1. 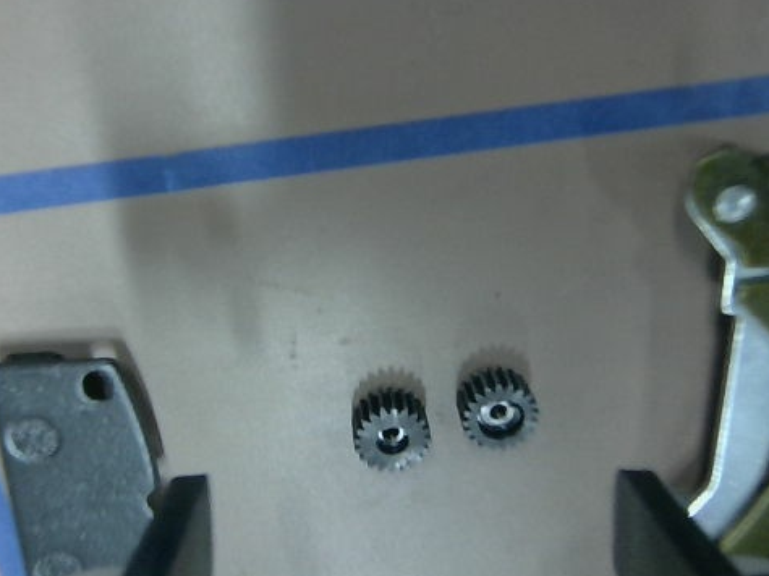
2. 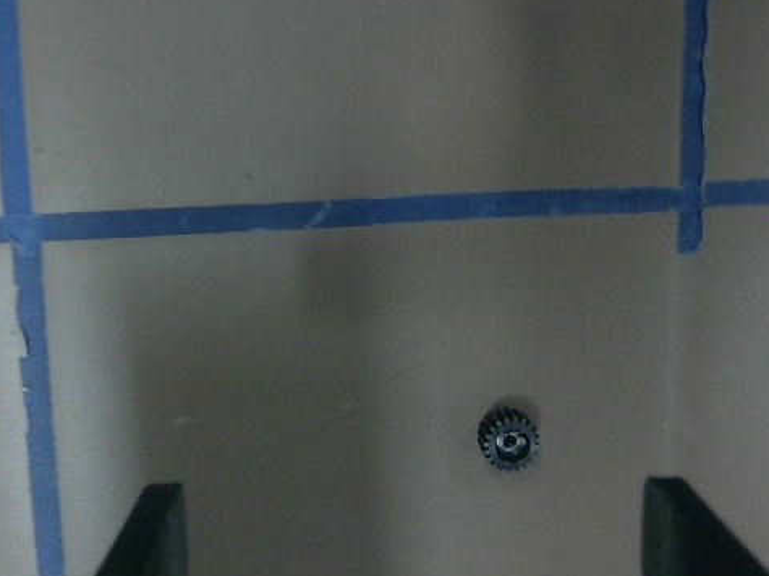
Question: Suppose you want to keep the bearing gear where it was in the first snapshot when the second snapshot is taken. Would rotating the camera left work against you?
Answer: yes

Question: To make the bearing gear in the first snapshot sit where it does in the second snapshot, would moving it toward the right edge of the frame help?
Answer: yes

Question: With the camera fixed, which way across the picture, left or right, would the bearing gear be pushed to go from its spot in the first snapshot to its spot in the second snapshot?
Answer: right

